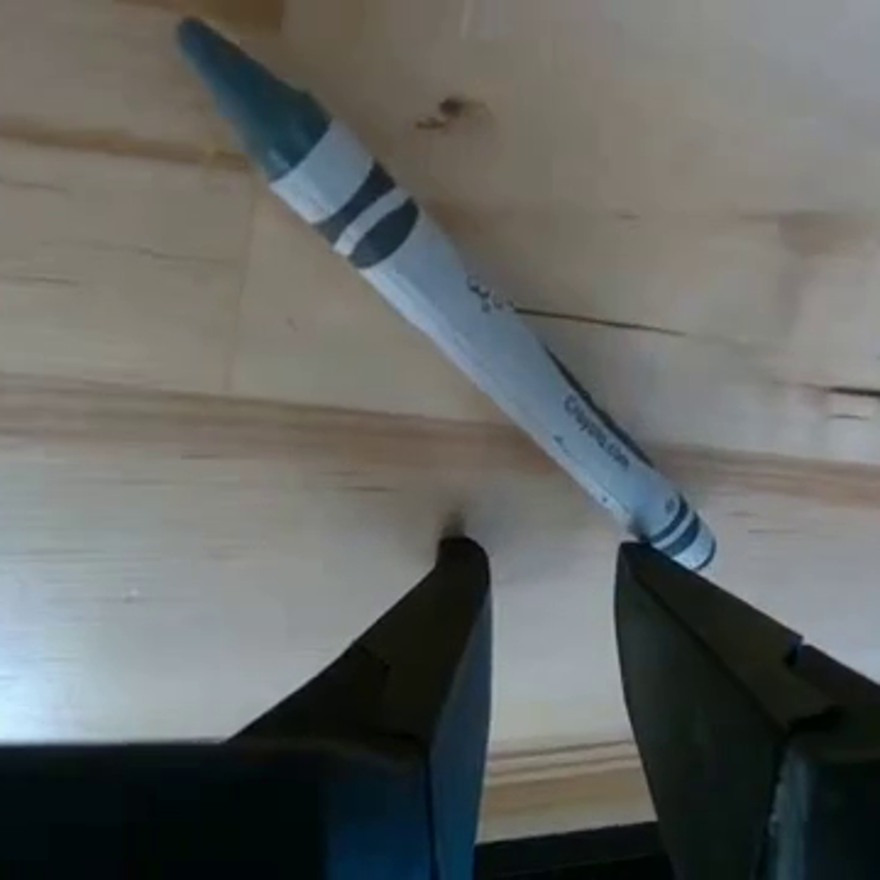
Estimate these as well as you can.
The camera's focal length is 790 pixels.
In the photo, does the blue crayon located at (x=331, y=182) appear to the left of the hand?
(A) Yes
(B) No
A
